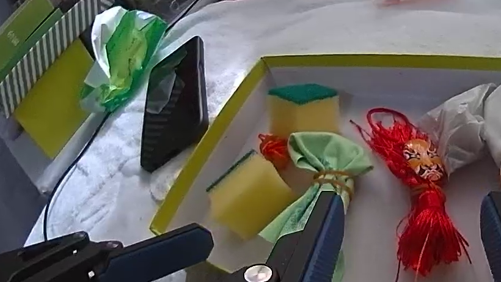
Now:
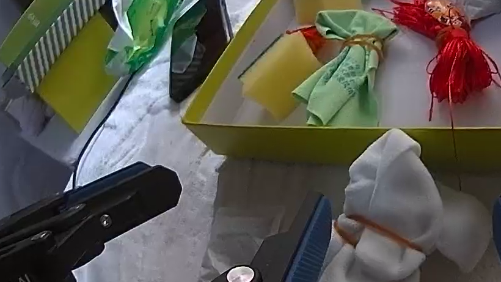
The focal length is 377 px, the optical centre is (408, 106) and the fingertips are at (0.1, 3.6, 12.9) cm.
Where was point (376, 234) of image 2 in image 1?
out of view
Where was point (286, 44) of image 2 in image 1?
[256, 170]
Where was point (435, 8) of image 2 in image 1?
[415, 155]
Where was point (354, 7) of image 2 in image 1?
[330, 127]
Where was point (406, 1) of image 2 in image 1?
[386, 126]
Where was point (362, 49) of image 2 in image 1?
[333, 189]
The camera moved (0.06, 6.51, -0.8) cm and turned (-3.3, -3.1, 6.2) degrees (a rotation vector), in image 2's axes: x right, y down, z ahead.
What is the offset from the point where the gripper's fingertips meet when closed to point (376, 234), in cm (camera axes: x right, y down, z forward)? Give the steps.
Same point in image 1: out of view, so can't triangulate
Depth by eye: about 12.0 cm
Right of the camera = (x - centre x) * depth / focal length = (376 - 408) * 12.0 / 377 = -1.0 cm
Down from the camera = (y - centre y) * depth / focal length = (234 - 106) * 12.0 / 377 = 4.1 cm
From the fingertips = (right, down, depth) - fingertips = (-1.0, 4.1, 12.0) - (0.1, 3.6, 12.9) = (-1.1, 0.5, -0.9) cm
Between the fingers? yes
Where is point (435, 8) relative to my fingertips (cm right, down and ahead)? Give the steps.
Same point in image 1: (415, 155)
Lens distortion: small
Corrected for the turn = (415, 155) rotated by (3.3, 3.1, -6.2) degrees = (439, 131)
Disparity in y = 131 - 8 = 123 px
Pixels from centre = 131 - 106 = 25 px
Depth = (focal length * move down - pixels from centre * move ahead) / disparity = (377 * 6.51 - 25 * (-0.8)) / 123 = (2454.27 - (-20)) / 123 = 2474.27 / 123 = 20.1 cm
Right of the camera: about 1.5 cm
Down from the camera: about -5.4 cm
From the fingertips = (right, down, depth) - fingertips = (1.5, -5.4, 20.1) - (0.1, 3.6, 12.9) = (1.4, -9.0, 7.2) cm
Between the fingers? no
